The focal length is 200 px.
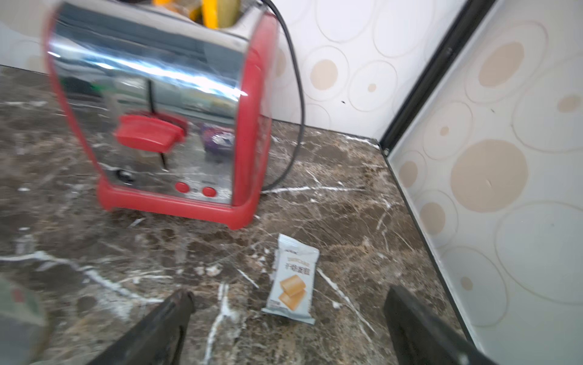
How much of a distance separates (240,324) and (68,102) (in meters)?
0.233

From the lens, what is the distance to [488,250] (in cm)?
29.0

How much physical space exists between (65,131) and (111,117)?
243mm

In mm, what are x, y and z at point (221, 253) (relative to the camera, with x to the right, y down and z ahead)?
(-83, 80, 245)

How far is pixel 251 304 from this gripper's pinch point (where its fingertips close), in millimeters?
148

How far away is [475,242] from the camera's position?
30.9 centimetres

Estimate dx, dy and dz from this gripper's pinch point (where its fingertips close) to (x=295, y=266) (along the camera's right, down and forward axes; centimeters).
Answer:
(0.5, 4.3, 14.5)

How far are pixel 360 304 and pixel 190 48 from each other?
29.4cm

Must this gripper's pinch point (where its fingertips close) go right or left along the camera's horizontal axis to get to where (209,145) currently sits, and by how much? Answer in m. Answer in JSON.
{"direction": "left", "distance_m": 0.072}

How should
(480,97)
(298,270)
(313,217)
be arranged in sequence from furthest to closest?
1. (480,97)
2. (313,217)
3. (298,270)

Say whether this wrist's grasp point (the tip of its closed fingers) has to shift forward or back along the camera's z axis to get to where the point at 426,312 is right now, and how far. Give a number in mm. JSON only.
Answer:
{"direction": "back", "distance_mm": 20}

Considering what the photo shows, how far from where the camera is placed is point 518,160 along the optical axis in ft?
0.888

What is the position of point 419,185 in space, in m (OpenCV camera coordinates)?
(0.271, 0.007, 0.429)

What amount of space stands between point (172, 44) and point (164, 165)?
98mm

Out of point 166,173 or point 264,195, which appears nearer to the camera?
point 166,173

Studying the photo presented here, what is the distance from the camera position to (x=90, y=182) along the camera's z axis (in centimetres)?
26.5

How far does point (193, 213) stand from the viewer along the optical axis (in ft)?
0.775

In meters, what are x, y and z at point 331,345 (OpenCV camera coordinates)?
(0.042, 0.157, 0.210)

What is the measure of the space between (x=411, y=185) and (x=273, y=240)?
0.346 meters

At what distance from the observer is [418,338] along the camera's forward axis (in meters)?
0.074

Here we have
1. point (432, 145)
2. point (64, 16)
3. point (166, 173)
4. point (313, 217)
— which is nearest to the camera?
point (64, 16)

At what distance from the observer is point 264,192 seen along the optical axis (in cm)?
31.8

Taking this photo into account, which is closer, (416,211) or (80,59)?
(80,59)

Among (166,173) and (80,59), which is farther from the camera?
(166,173)

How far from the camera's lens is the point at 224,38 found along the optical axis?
0.533ft

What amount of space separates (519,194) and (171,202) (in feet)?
1.421

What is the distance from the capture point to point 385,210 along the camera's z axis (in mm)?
350
